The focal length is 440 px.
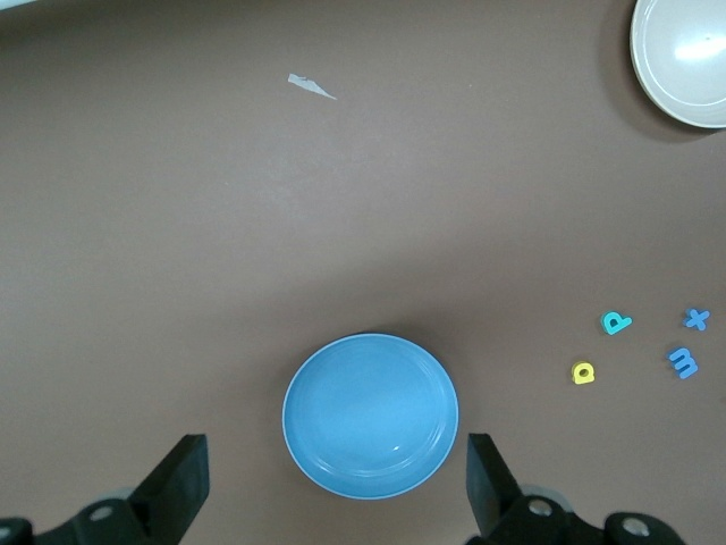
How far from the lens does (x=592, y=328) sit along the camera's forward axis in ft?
1.69

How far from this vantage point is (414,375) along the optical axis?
1.657 ft

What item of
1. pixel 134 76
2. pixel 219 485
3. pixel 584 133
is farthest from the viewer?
pixel 219 485

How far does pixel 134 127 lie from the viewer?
0.46 m

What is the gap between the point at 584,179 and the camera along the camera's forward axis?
0.49 metres

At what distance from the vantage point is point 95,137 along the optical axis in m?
0.46

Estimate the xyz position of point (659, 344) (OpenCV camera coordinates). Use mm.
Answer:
(352, 81, 523)

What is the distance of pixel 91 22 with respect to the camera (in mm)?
445

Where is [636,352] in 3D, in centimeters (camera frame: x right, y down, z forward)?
(32.5, 9.0, 52.3)

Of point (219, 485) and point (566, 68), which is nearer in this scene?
point (566, 68)

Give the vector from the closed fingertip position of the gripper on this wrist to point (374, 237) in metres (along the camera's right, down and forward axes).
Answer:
(0.020, -0.106, 0.325)

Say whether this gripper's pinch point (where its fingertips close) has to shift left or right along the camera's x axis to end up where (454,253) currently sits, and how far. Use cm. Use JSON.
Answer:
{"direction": "right", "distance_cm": 10.9}

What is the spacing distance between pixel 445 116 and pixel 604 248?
237mm

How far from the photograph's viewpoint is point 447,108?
1.556 feet

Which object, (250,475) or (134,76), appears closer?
(134,76)

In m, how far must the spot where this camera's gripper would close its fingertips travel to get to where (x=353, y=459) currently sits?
0.38

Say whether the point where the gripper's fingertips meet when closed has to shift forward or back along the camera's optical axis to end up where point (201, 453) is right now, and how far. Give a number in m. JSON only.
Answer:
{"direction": "back", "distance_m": 0.020}

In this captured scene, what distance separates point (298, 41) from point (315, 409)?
1.317 feet

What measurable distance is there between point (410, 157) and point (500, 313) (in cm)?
20.6

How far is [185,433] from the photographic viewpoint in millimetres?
508

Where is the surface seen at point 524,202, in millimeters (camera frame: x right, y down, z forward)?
(178, -84, 493)

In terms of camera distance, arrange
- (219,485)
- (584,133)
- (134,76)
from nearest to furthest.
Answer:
(134,76)
(584,133)
(219,485)

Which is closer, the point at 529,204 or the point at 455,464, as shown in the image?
the point at 529,204

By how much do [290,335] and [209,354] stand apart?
0.10 meters

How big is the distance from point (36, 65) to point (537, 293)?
58.8cm

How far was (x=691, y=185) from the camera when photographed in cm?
50.0

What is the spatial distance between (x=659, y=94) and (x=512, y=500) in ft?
1.71
